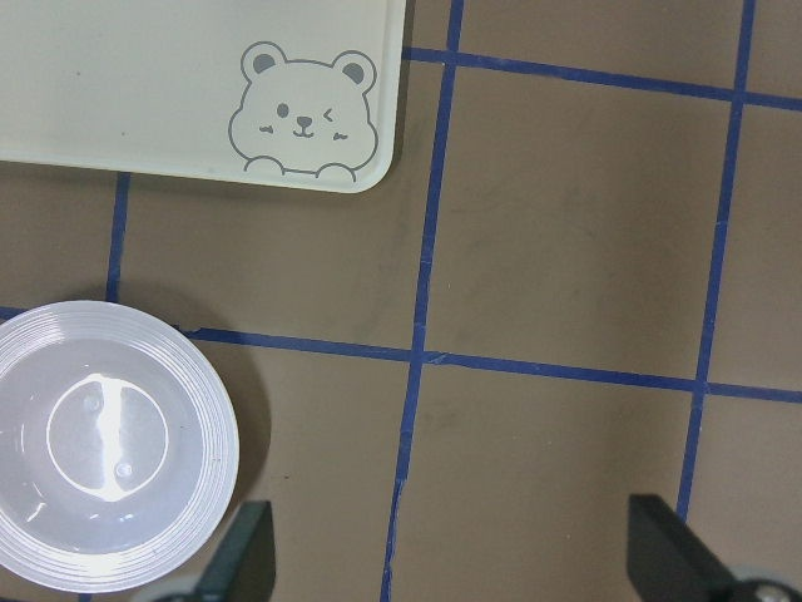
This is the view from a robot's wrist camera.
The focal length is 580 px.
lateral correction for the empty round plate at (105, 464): left 25.1 centimeters
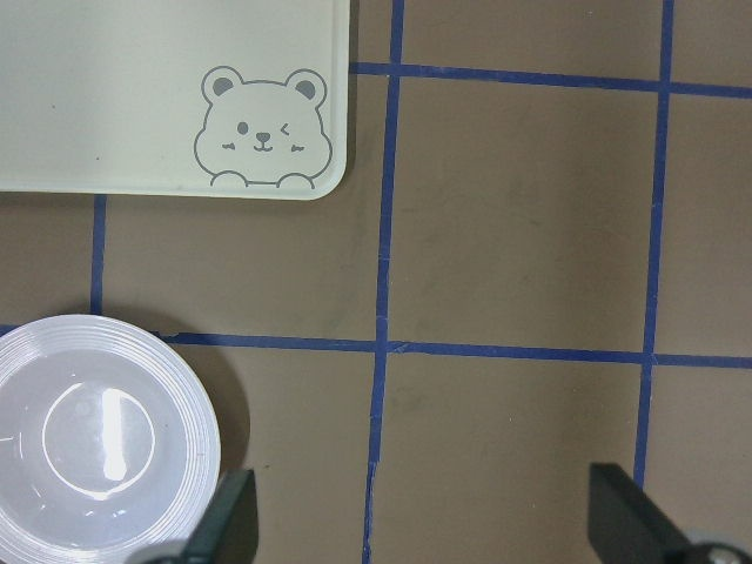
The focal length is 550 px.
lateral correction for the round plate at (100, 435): left 25.2 centimeters
